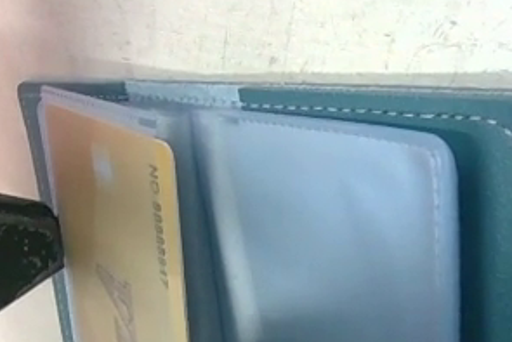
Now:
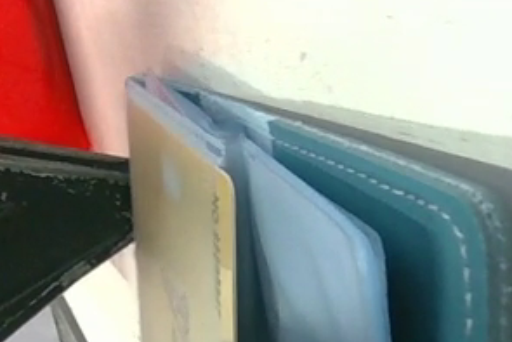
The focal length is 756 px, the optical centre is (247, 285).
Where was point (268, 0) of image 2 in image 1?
[229, 5]
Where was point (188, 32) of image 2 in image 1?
[109, 25]
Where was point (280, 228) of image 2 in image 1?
[245, 218]
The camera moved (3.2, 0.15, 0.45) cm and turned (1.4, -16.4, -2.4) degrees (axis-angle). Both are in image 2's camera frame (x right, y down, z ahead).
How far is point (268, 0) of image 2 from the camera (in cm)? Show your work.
In image 1: (229, 5)
Lens distortion: small
With the camera's turn undone = (229, 5) rotated by (-1.4, 16.4, 2.4) degrees = (461, 20)
Disparity in x = 461 − 268 = 193 px
Pixels from centre = 461 − 247 = 214 px
Depth = (focal length × move right − pixels from centre × move ahead) ÷ disparity = (756 × 3.2 − 214 × 0.45) ÷ 193 = (2419.2 − 96.3) ÷ 193 = 2322.9 ÷ 193 = 12.0 cm
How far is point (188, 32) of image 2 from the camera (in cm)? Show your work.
In image 1: (109, 25)
Lens distortion: small
With the camera's turn undone = (109, 25) rotated by (-1.4, 16.4, 2.4) degrees = (338, 47)
Disparity in x = 338 − 188 = 150 px
Pixels from centre = 338 − 247 = 91 px
Depth = (focal length × move right − pixels from centre × move ahead) ÷ disparity = (756 × 3.2 − 91 × 0.45) ÷ 150 = (2419.2 − 40.95) ÷ 150 = 2378.25 ÷ 150 = 15.9 cm
